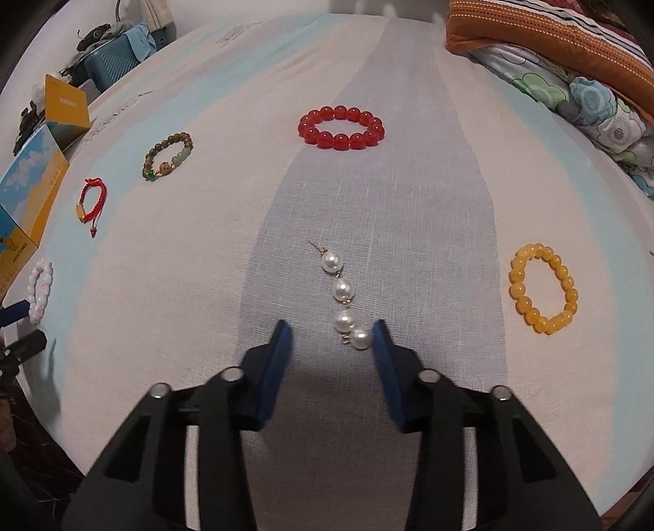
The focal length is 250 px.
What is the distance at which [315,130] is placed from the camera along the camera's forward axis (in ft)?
0.607

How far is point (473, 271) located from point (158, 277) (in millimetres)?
193

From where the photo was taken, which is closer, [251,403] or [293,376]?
[251,403]

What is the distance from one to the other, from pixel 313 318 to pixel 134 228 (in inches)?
6.25

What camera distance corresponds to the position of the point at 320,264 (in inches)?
5.32

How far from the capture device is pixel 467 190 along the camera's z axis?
164mm

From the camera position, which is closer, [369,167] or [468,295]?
[468,295]

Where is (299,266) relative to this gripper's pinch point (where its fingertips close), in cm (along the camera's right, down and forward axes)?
(-1.9, -3.6, 0.5)

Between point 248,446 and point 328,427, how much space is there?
40mm

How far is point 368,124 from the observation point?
199 millimetres

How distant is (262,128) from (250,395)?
0.218m

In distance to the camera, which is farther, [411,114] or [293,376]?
[411,114]

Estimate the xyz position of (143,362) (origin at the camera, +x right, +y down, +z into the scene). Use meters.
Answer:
(-0.110, 0.056, 0.107)

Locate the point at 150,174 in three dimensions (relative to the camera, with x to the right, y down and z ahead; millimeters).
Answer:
(-160, -80, 166)

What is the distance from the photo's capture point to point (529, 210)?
0.158 m

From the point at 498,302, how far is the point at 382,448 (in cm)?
10.2

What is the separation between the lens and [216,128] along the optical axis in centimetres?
20.9

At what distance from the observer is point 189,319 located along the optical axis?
120mm

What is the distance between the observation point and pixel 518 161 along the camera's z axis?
0.192m

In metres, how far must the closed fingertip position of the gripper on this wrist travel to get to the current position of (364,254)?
0.047

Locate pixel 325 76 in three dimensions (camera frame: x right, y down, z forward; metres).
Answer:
(-0.013, -0.270, 0.284)

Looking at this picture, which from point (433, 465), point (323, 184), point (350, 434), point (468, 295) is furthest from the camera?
point (323, 184)

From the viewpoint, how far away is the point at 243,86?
27.5cm

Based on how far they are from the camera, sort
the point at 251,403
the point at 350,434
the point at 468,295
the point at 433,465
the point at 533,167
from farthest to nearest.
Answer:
the point at 533,167, the point at 468,295, the point at 350,434, the point at 251,403, the point at 433,465

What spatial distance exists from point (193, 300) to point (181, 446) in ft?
0.282

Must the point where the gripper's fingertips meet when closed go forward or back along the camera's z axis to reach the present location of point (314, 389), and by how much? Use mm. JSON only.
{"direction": "back", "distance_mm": 23}

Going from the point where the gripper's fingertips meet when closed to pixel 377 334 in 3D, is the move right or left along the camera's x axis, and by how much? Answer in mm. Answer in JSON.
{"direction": "right", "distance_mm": 19}
